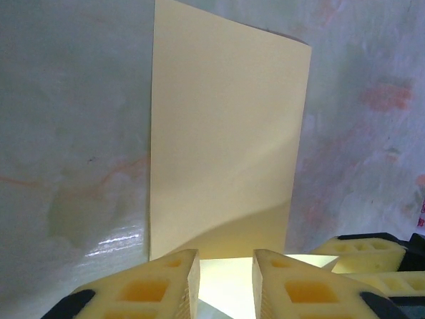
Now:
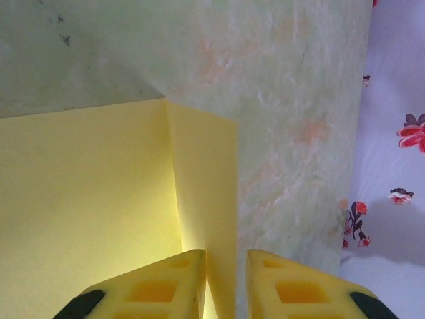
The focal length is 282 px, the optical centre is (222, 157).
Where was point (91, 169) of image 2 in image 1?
[225, 100]
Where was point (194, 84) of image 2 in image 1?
[310, 25]
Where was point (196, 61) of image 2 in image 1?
[314, 0]
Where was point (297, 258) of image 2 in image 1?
[375, 226]
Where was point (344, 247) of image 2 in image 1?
[419, 225]
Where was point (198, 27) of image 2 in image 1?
out of view
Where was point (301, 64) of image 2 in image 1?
[407, 13]
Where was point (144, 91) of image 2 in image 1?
[270, 28]
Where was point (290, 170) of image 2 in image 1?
[381, 132]
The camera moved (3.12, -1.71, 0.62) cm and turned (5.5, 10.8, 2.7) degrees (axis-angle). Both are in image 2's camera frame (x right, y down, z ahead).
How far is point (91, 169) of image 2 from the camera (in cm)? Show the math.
Match in image 1: (225, 100)
Lens distortion: small
With the camera's turn undone = (225, 100) rotated by (-5.5, -10.8, -2.7) degrees = (170, 128)
Disparity in x = 170 − 91 = 79 px
Pixels from centre = 170 − 222 = -52 px
Depth = (focal length × move right − pixels from centre × move ahead) ÷ disparity = (282 × 3.12 − (-52) × 0.62) ÷ 79 = (879.84 − (-32.24)) ÷ 79 = 912.08 ÷ 79 = 11.5 cm
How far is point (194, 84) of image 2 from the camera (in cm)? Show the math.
Match in image 1: (310, 25)
Lens distortion: small
With the camera's turn undone = (310, 25) rotated by (-5.5, -10.8, -2.7) degrees = (247, 58)
Disparity in x = 247 − 194 = 53 px
Pixels from centre = 247 − 222 = 25 px
Depth = (focal length × move right − pixels from centre × move ahead) ÷ disparity = (282 × 3.12 − 25 × 0.62) ÷ 53 = (879.84 − 15.5) ÷ 53 = 864.34 ÷ 53 = 16.3 cm
